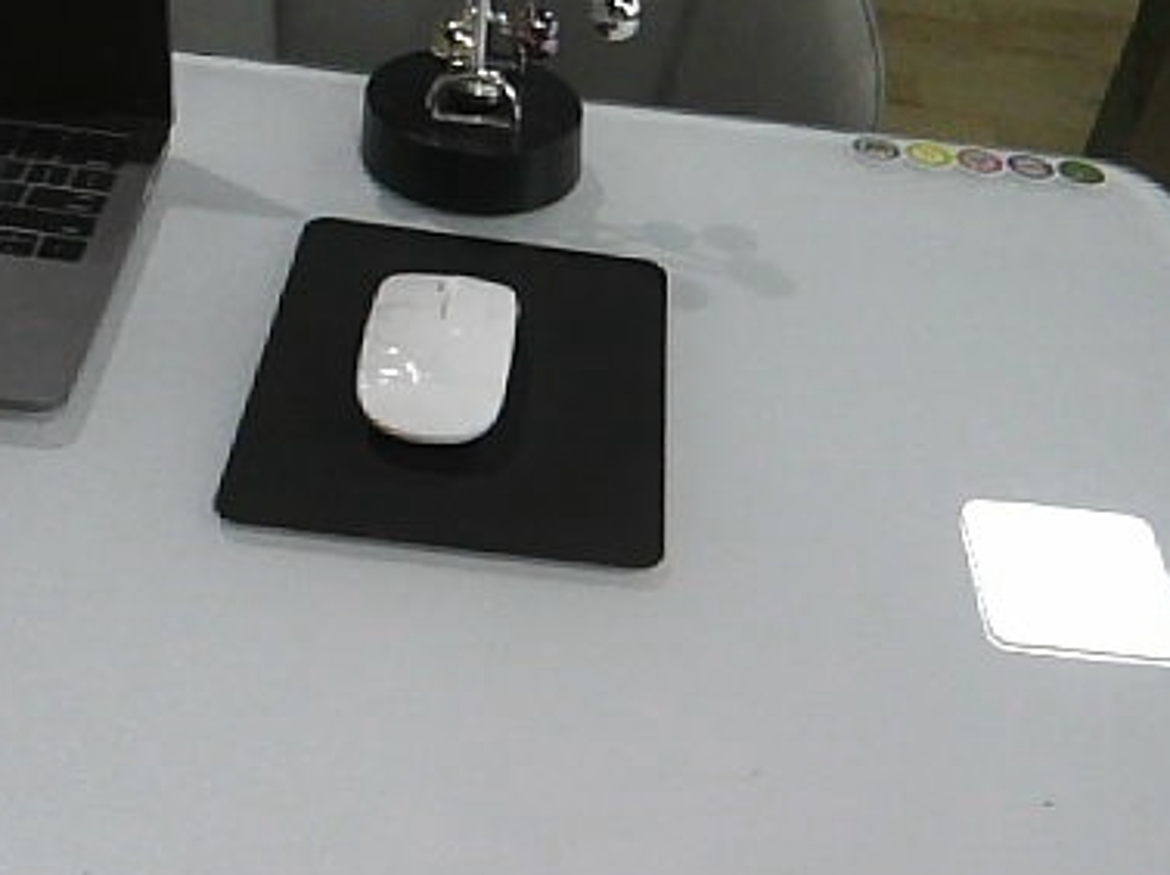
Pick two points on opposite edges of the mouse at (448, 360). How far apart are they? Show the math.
Actual size ~ 5.7 cm
Edge pixels: (360, 346), (507, 370)
Apparent size = sqrt((507 - 360)**2 + (370 - 346)**2) = 149 px
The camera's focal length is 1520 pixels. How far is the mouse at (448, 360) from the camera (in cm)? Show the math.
Depth = focal length * actual size / apparent size = 1520 * 5.7 / 149 = 58.1 cm
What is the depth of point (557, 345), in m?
0.644
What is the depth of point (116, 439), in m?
0.570
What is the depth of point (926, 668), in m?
0.539
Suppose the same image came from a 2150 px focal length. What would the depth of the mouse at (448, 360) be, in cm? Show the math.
Depth = focal length * actual size / apparent size = 2150 * 5.7 / 149 = 82.2 cm
